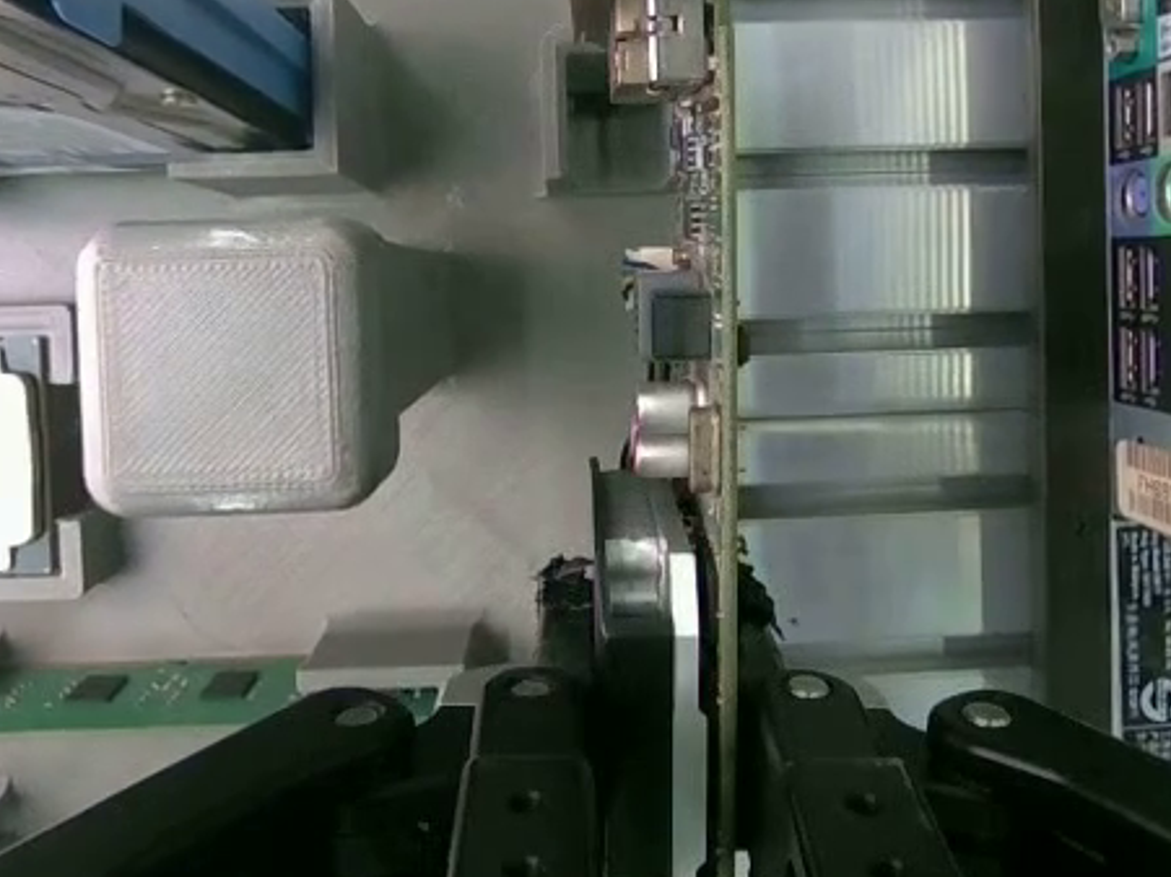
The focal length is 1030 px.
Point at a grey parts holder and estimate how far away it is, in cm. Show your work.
Pixel: (255, 354)
Endpoints: (260, 222), (270, 513)
Size in pixels = √((270 − 260)² + (513 − 222)²) = 291 px
Real size ≈ 2.8 cm
Distance from the camera = focal length × real size / size in pixels = 1030 × 2.8 / 291 = 9.9 cm
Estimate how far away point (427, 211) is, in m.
0.239
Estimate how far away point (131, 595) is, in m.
0.239
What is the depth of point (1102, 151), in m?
0.230
